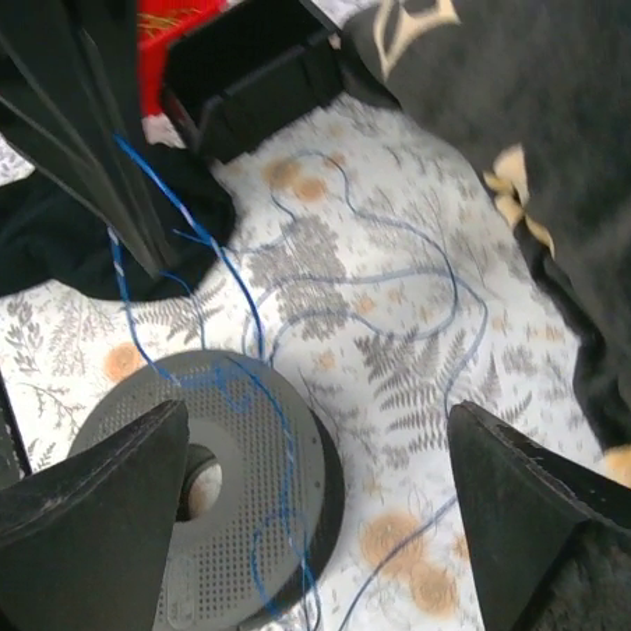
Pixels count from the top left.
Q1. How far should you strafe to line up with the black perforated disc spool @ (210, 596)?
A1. 6.9cm to the left or so.

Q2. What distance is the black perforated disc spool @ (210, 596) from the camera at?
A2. I'd estimate 37.9cm.

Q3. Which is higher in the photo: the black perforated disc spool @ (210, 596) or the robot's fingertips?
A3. In the photo, the robot's fingertips appear higher than the black perforated disc spool @ (210, 596).

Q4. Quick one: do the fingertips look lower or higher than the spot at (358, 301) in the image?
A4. In the image, the fingertips appear lower than the spot at (358, 301).

